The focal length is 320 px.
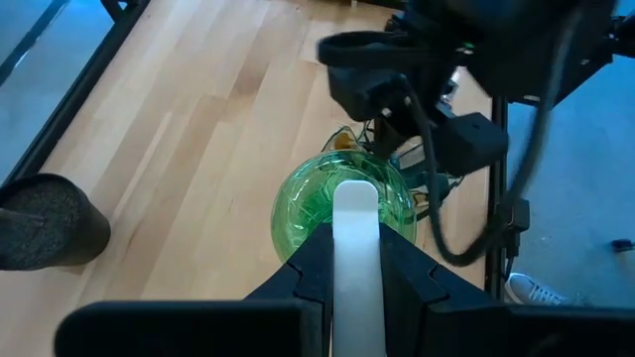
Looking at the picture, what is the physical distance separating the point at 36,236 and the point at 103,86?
1.006ft

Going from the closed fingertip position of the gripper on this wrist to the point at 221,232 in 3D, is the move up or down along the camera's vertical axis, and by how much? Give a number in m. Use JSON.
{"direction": "down", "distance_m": 0.057}

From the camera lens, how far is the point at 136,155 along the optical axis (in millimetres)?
526

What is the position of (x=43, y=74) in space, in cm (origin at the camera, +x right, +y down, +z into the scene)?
(-140.5, -54.2, 161.0)

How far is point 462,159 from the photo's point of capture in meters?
0.23

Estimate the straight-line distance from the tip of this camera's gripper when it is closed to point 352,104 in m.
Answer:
0.15

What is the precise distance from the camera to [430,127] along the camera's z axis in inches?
9.94

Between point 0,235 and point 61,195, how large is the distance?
0.07 m

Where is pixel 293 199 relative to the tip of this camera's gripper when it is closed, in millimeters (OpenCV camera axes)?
(-22, -11, 33)

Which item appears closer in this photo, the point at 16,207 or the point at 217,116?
the point at 16,207

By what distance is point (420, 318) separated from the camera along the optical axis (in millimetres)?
62

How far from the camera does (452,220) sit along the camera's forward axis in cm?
50.6

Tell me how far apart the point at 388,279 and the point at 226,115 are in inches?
21.02

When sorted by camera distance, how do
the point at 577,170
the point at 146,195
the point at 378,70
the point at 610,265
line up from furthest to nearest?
the point at 577,170 → the point at 610,265 → the point at 146,195 → the point at 378,70

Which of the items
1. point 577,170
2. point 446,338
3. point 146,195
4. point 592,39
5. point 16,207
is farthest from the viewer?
point 577,170

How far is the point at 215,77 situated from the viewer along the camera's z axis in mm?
592

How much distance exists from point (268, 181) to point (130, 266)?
0.764 feet

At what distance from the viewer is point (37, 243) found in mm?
384

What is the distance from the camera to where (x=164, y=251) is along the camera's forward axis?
1.539 feet

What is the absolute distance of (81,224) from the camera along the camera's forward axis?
0.40 m

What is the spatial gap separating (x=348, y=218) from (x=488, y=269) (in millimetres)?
470

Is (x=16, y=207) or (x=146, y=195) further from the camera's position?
(x=146, y=195)

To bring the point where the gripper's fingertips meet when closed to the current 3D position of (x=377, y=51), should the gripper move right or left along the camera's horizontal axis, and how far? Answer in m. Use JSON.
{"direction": "right", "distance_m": 0.031}

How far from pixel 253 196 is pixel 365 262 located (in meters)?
0.43

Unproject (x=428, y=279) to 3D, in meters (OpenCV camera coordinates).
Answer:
(0.023, 0.021, 0.067)

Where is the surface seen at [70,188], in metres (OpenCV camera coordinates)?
(-0.321, 0.009, 0.408)
